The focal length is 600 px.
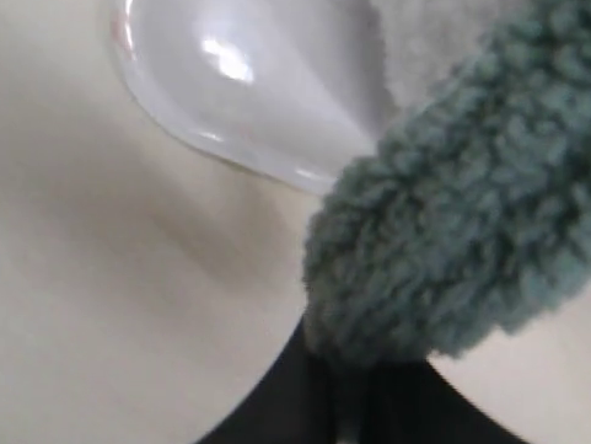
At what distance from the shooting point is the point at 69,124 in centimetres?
15.9

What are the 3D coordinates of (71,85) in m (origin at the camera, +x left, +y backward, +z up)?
(0.057, -0.157, 0.035)

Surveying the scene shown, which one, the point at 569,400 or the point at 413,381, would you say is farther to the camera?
the point at 569,400

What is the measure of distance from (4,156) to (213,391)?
0.286 ft

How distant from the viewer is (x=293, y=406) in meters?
0.080

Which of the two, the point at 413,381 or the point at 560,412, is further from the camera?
the point at 560,412

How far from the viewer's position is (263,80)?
0.167 meters

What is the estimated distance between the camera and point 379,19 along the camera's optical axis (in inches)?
6.61

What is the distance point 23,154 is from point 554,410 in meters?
0.192

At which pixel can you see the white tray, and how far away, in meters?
(238, 65), 0.165 meters

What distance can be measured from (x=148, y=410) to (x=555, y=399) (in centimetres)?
14.1

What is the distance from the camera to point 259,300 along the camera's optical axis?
0.182 meters

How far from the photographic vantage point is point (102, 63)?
0.517 ft

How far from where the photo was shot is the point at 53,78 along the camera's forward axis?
0.156 meters

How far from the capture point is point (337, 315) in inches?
3.85

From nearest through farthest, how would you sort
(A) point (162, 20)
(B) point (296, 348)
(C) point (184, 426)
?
(B) point (296, 348) → (A) point (162, 20) → (C) point (184, 426)

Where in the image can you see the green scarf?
(520, 188)

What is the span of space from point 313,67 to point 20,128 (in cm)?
7.8

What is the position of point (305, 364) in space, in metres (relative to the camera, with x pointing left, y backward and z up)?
(-0.002, -0.093, -0.022)
